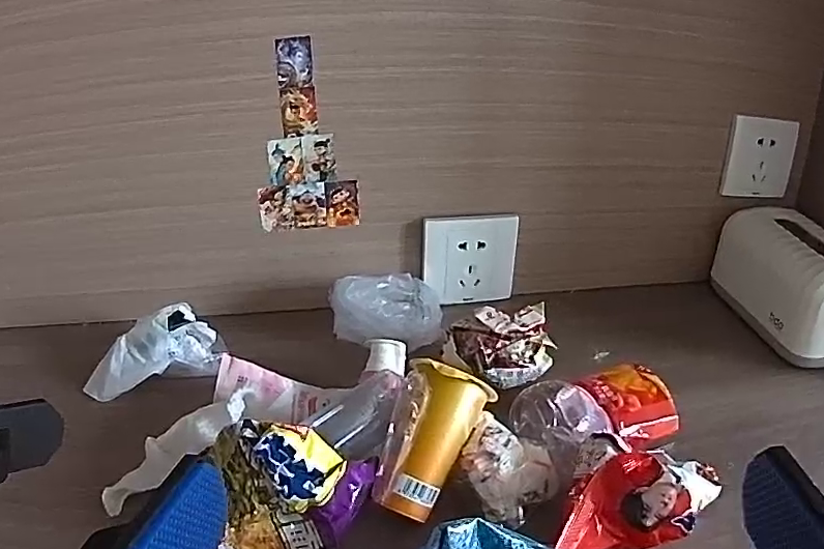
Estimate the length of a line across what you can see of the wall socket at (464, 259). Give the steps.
Physical size ≈ 8.3 cm
Opposite edges: (423, 259), (515, 259)
Size in pixels = 515 - 423 = 92 px
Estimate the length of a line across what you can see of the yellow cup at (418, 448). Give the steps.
Physical size ≈ 9.0 cm
Opposite edges: (389, 508), (459, 369)
Size in pixels = √((459 - 389)² + (508 - 369)²) = 156 px
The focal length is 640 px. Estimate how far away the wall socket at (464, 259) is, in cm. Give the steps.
Distance from the camera = focal length · physical size / size in pixels = 640 · 8.3 / 92 = 57.7 cm
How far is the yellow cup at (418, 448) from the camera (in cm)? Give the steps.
Distance from the camera = focal length · physical size / size in pixels = 640 · 9.0 / 156 = 36.9 cm
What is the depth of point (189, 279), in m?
0.519
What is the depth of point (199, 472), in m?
0.100
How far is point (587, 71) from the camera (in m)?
0.514
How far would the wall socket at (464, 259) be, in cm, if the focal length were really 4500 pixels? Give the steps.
Distance from the camera = focal length · physical size / size in pixels = 4500 · 8.3 / 92 = 406.0 cm
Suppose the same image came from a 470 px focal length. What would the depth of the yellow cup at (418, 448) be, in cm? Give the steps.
Distance from the camera = focal length · physical size / size in pixels = 470 · 9.0 / 156 = 27.1 cm
